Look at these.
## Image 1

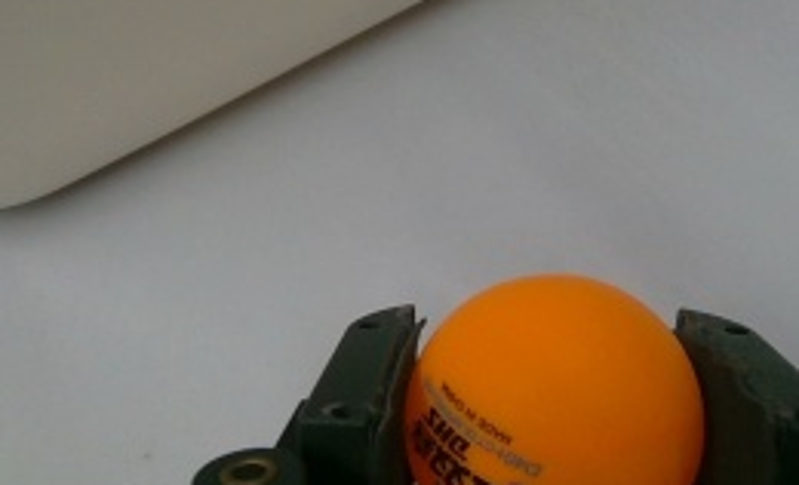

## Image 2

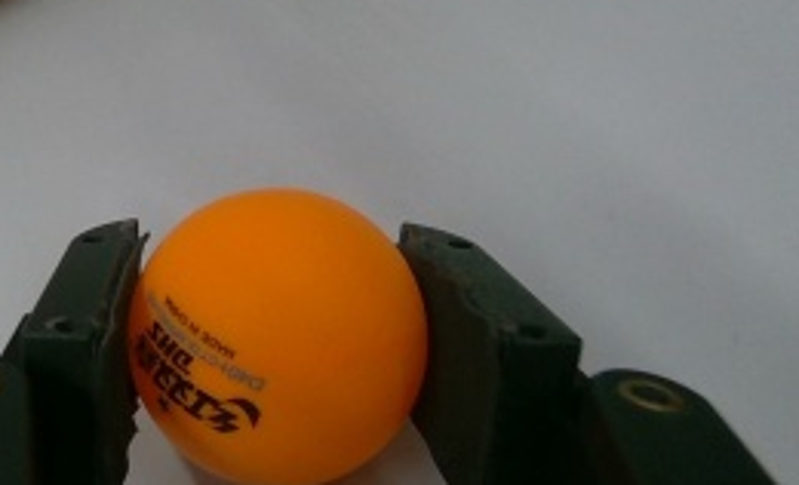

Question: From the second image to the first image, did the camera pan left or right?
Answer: left

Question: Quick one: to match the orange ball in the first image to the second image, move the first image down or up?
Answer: up

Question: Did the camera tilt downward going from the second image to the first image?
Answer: no

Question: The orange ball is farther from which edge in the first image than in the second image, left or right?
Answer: left

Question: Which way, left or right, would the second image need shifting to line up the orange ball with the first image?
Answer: right

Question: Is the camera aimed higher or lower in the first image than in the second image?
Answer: higher

